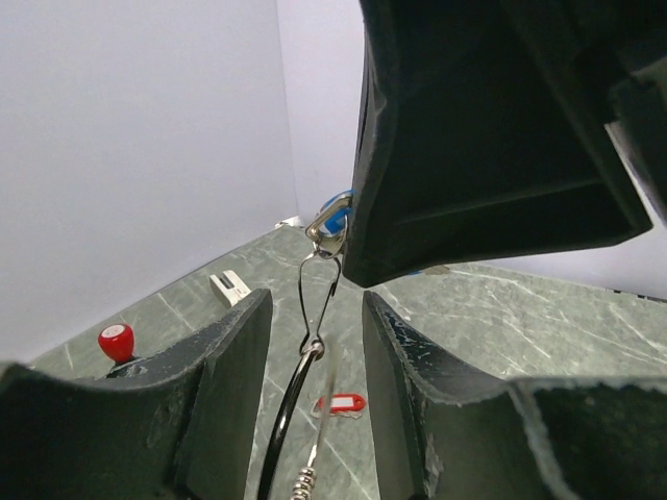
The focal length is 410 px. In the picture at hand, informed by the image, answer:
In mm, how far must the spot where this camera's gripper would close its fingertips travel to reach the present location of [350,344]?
386

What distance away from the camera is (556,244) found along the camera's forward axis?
0.099 m

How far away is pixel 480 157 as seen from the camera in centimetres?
8.5

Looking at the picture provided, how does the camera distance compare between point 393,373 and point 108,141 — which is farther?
point 108,141

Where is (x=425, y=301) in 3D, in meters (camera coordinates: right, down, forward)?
(0.136, 0.071, 0.597)

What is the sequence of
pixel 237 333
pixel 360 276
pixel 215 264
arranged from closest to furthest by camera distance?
pixel 237 333 < pixel 360 276 < pixel 215 264

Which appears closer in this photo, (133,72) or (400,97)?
(400,97)

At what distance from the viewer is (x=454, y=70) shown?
0.220 feet

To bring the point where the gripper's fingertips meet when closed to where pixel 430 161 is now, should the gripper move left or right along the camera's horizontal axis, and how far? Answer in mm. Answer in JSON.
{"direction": "right", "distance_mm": 20}

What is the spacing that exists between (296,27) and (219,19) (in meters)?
0.153

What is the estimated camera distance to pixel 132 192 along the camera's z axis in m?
0.631

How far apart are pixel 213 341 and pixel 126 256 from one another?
63.1 cm

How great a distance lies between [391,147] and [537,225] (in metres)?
0.044

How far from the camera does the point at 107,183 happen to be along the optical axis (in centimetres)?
59.7

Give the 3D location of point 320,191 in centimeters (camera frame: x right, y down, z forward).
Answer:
(-2.6, -13.5, 89.4)

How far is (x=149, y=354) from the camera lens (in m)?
0.530

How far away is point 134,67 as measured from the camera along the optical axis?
587mm

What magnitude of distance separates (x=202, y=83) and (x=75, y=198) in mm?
279

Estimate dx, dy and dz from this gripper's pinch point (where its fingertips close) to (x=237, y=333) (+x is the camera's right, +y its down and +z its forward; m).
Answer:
(-0.025, 0.001, -0.048)

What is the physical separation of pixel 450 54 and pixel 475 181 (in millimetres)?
35

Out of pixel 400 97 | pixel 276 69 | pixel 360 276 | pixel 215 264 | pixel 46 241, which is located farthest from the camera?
pixel 276 69

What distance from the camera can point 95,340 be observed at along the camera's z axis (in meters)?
0.566

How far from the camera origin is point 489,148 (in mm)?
83

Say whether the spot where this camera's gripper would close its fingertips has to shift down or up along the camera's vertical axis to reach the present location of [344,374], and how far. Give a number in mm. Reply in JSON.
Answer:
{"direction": "down", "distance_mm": 122}

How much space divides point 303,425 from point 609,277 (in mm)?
528

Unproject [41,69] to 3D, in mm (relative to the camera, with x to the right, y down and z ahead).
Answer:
(-359, -226, 497)

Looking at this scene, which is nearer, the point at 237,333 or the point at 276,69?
the point at 237,333
